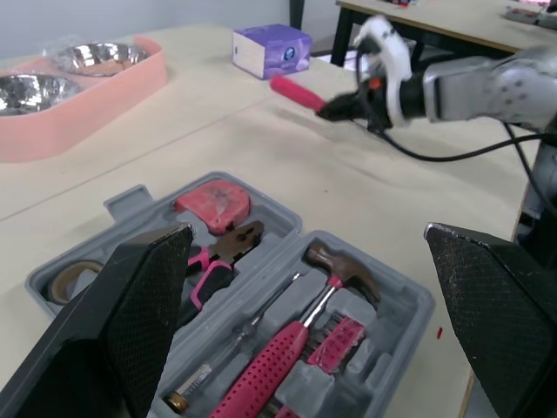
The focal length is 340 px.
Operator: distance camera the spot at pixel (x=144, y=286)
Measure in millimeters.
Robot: I'd estimate 69 mm.
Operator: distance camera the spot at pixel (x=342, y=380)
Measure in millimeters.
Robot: I'd estimate 217 mm.
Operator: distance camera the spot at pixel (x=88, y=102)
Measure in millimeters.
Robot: I'd estimate 394 mm.
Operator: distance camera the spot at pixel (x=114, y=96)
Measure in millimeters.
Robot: I'd estimate 432 mm.
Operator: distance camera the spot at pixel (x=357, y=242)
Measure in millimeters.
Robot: I'd estimate 327 mm.
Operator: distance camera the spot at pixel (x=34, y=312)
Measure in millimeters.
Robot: I'd estimate 231 mm.
